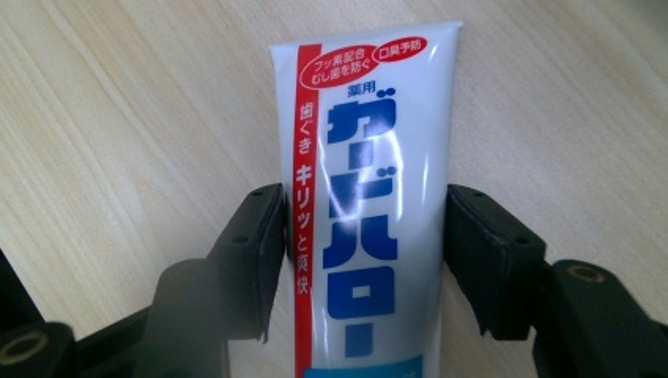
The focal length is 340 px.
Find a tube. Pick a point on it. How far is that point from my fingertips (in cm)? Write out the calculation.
Where the fingertips would meet: at (360, 208), depth ≈ 11.2 cm
Tube: at (371, 219), depth ≈ 9.3 cm
Ahead = object depth - fingertip depth = 9.3 - 11.2 = -1.9 cm
Right of the fingertips ≈ 0.1 cm
Down from the fingertips ≈ 0.2 cm
Distance = √(ahead² + right² + down²) = √((-1.9)² + 0.1² + 0.2²) = 1.9 cm
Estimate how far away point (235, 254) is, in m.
0.068
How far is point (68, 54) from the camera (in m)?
0.139
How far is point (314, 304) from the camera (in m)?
0.091
